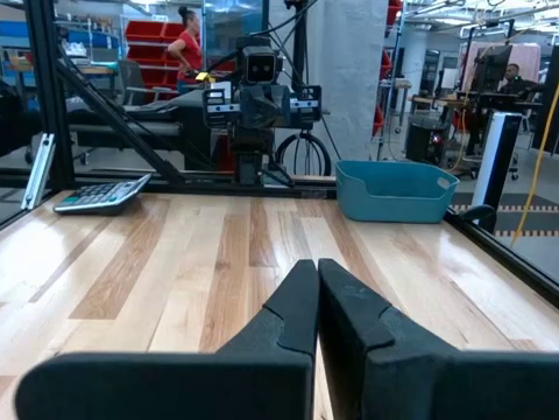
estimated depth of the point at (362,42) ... 2.2 metres
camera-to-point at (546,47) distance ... 4.4 metres
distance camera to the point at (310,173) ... 1.6 metres
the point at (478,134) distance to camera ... 4.6 metres
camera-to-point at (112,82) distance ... 4.3 metres
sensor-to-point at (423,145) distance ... 4.9 metres
